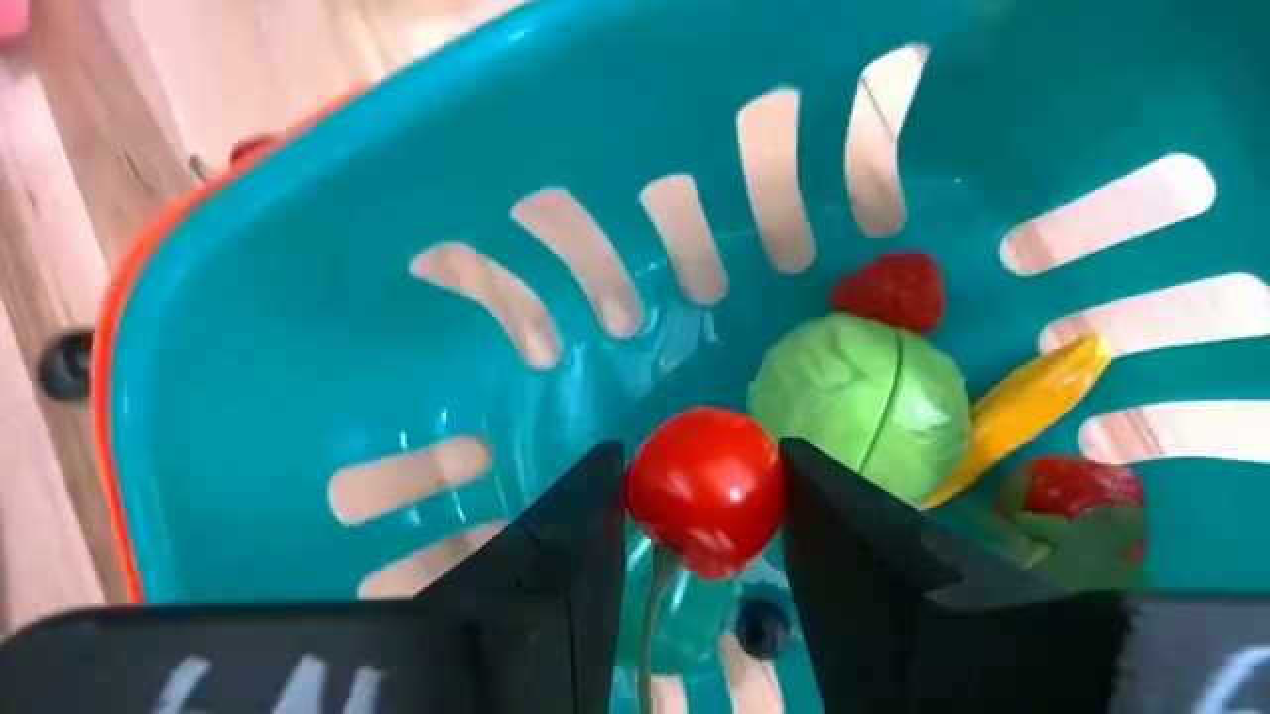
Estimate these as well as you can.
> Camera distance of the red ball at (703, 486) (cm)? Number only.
9
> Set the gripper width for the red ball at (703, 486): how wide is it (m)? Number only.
0.02
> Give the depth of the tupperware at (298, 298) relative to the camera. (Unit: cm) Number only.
12
